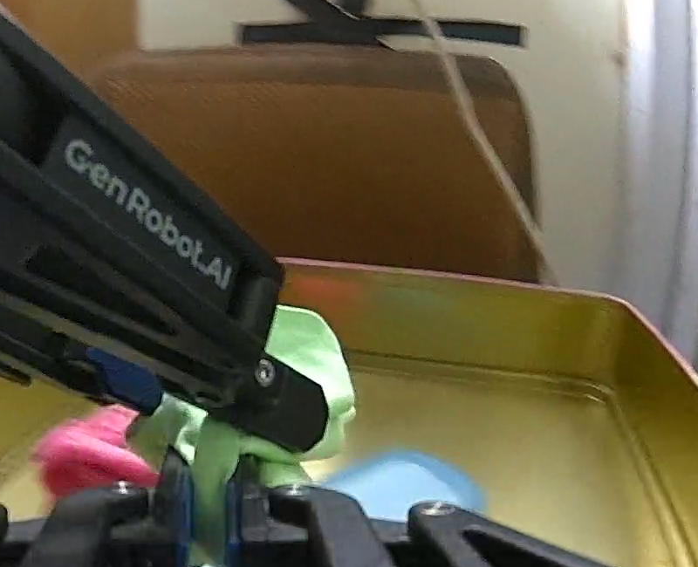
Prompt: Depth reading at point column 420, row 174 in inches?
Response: 18.8 in

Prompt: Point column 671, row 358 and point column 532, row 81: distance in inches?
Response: 11.8 in

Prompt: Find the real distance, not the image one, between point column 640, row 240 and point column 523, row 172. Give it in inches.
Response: 5.0 in

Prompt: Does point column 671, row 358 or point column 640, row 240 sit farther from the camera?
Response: Point column 640, row 240

